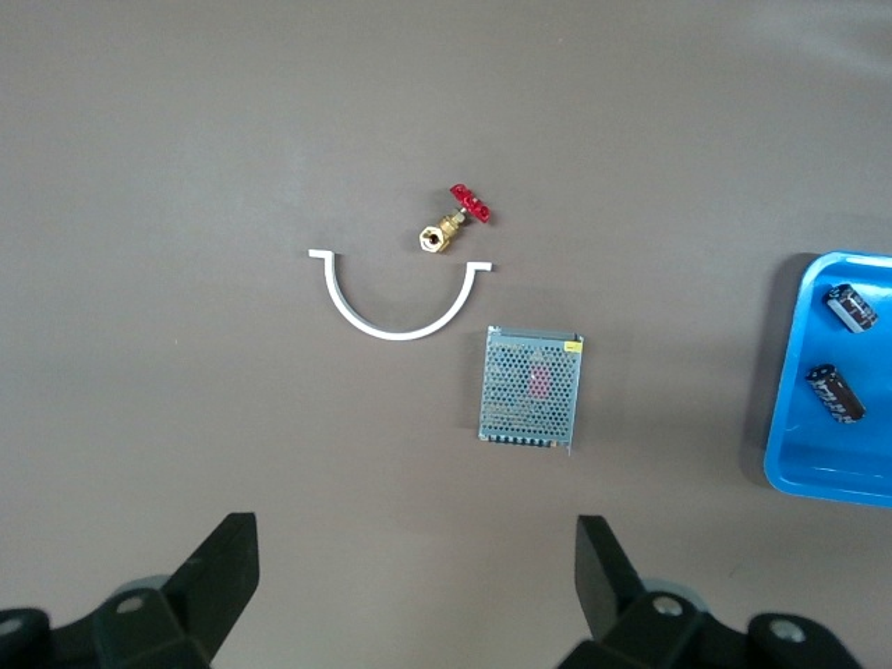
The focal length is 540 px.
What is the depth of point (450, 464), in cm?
62.7
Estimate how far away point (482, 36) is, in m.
0.567
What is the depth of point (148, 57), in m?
0.586
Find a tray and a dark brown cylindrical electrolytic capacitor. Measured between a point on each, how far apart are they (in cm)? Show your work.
Tray: at (825, 459), depth ~ 60.4 cm
Dark brown cylindrical electrolytic capacitor: at (825, 379), depth ~ 56.3 cm
Offset across the image ~ 9.7 cm
Depth offset = 60.4 - 56.3 = 4.1 cm
Total distance = sqrt(offset across the image**2 + depth offset**2) = sqrt(9.7**2 + 4.1**2) = 10.5 cm
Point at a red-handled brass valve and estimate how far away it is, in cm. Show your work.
Position in the image: (435, 237)
Edge pixels: (424, 249), (476, 197)
Span in the image = sqrt((476 - 424)**2 + (249 - 197)**2) = 74 px
Actual span ~ 7.6 cm
Depth = focal length * actual span / span in the image = 540 * 7.6 / 74 = 55.5 cm
